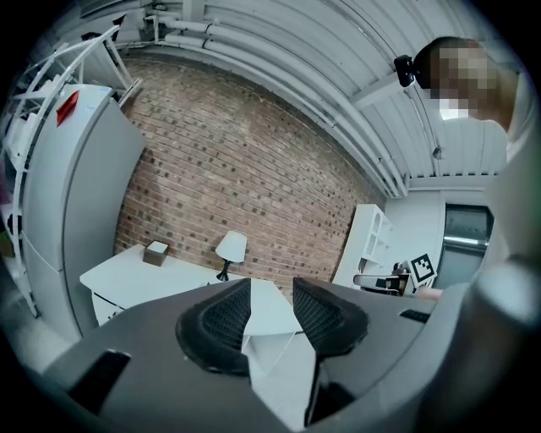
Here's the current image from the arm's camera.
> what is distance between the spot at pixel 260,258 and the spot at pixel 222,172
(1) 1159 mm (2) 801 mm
(2)
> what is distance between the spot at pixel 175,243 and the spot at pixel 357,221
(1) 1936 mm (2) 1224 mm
(1)
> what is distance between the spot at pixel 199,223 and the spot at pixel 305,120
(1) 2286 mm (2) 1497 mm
(2)
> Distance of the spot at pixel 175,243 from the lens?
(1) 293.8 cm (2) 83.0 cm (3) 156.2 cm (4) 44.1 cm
(2)
